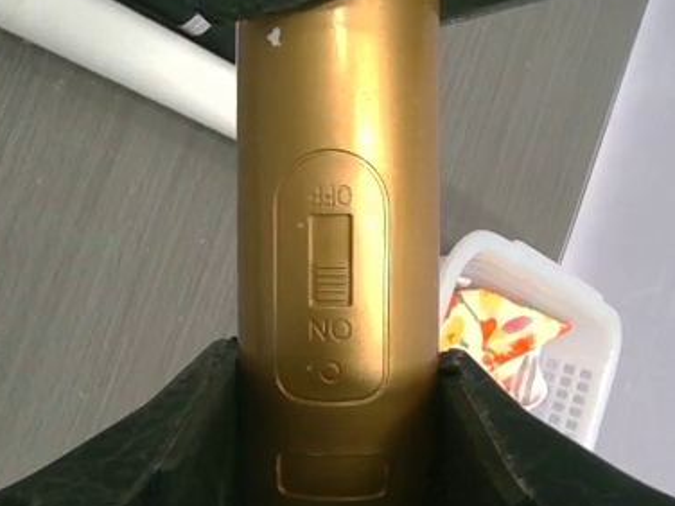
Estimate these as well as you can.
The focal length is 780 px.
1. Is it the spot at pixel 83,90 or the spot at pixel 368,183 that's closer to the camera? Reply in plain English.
The spot at pixel 368,183 is nearer.
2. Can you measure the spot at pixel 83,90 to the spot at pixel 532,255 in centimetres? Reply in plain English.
About 28.0 cm, straight-line.
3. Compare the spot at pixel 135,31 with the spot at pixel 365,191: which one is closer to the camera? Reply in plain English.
The spot at pixel 365,191 is the nearer one.
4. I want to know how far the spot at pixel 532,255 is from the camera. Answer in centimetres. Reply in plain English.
That's 48.5 cm.
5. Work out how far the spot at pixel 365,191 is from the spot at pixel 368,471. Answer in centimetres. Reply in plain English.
They're about 4.2 cm apart.
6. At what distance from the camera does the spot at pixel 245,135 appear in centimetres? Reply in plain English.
I'd estimate 12.2 cm.
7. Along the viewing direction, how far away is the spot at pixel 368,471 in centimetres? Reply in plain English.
Approximately 11.6 cm.
